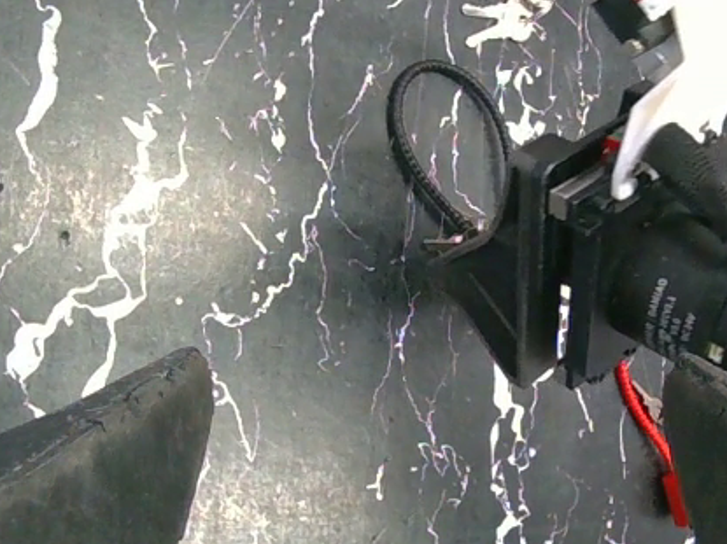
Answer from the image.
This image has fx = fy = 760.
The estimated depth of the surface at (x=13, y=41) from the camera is 296 mm.
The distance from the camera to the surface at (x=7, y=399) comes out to 291 mm.
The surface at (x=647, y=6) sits 203 mm from the camera.
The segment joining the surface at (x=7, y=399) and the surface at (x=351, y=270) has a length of 147 mm.
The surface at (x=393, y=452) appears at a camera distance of 359 mm.
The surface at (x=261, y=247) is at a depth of 335 mm.
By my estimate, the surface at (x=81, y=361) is 302 mm from the camera.
